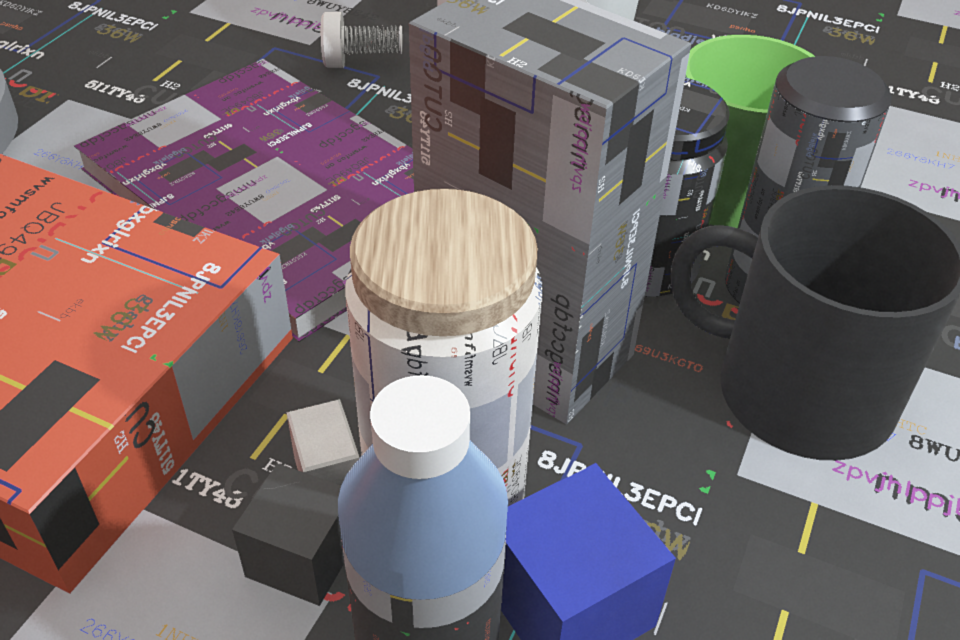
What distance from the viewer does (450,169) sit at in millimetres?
444

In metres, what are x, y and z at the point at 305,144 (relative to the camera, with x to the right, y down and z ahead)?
(-0.108, -0.108, 0.627)

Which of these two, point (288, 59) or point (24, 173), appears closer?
point (24, 173)

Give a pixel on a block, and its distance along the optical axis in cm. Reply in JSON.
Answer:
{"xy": [322, 441], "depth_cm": 44.1}

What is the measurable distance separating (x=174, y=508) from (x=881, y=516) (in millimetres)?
320

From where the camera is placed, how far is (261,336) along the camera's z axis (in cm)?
50.2

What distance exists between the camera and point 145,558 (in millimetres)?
439

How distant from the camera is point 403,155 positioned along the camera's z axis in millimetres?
621

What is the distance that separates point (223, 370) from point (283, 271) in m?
0.083

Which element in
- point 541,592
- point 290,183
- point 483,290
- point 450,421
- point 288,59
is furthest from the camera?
point 288,59

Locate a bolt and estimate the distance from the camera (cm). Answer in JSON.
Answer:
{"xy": [353, 39], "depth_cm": 70.8}

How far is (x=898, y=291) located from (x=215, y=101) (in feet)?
1.408

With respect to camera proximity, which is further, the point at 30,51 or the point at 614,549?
the point at 30,51

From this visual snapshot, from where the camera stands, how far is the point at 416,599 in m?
0.329

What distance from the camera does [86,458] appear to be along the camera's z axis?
15.96 inches

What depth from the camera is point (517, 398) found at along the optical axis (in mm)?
380

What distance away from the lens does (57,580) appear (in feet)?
1.382

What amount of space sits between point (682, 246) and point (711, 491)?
11.7 cm

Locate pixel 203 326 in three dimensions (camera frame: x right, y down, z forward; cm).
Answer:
(-12.4, 0.3, 45.5)
